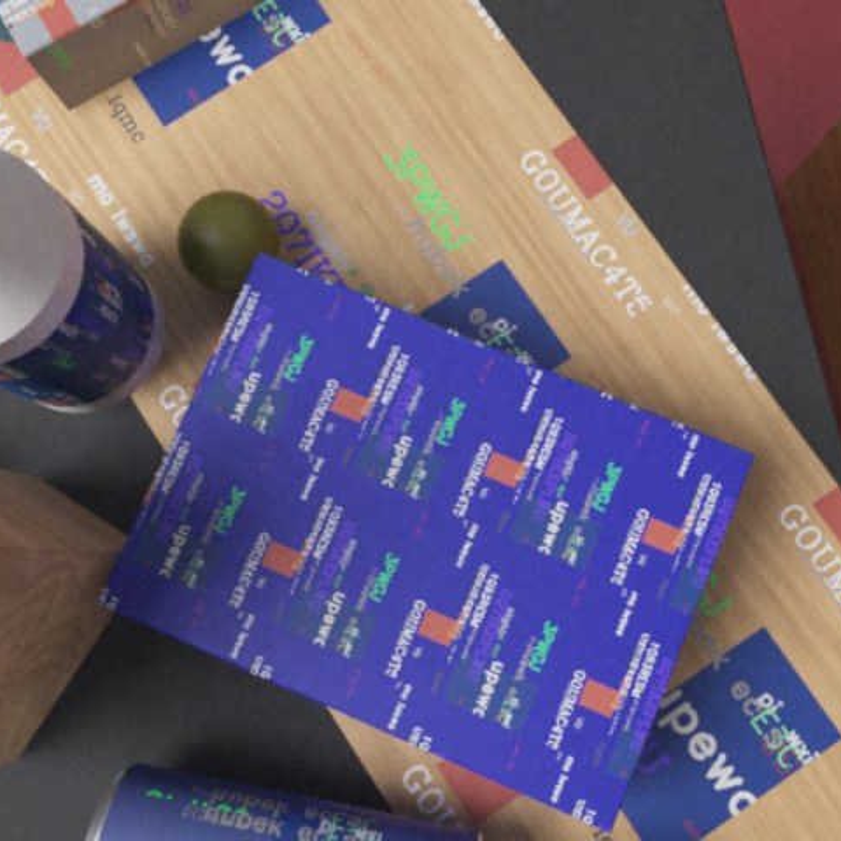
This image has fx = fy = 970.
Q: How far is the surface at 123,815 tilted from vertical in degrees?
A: 55 deg.
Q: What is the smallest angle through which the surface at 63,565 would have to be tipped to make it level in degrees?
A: 90 deg.
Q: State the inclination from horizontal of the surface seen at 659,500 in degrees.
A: 0 deg.
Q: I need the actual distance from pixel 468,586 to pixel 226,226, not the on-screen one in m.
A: 0.16 metres.
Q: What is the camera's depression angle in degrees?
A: 81 deg.
